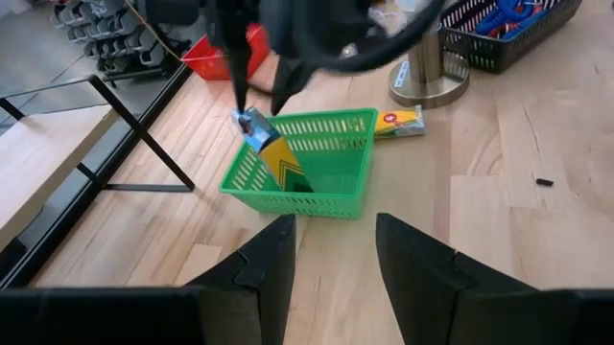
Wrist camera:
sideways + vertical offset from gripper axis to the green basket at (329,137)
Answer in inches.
0.5 to the right / 1.1 down
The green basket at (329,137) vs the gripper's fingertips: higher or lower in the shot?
higher
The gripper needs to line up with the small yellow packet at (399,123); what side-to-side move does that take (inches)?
3.6 to the right
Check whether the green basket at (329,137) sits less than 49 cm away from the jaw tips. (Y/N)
Y
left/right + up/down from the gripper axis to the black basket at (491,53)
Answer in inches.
7.8 to the right / 2.6 up
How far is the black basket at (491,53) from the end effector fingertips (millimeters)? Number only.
354
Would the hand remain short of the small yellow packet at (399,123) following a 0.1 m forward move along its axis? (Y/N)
Y
